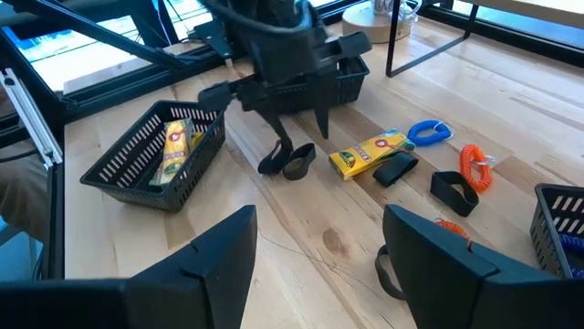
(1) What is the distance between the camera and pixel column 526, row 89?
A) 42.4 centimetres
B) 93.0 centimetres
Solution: A)
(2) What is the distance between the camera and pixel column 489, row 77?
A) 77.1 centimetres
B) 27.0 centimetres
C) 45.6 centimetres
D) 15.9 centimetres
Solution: C)
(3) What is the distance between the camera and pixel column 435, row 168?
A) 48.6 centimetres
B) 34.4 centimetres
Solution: B)
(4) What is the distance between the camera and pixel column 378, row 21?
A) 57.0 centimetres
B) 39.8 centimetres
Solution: A)
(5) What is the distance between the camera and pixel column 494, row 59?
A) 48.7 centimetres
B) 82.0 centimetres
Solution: A)
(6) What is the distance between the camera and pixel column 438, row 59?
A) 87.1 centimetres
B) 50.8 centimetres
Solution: B)
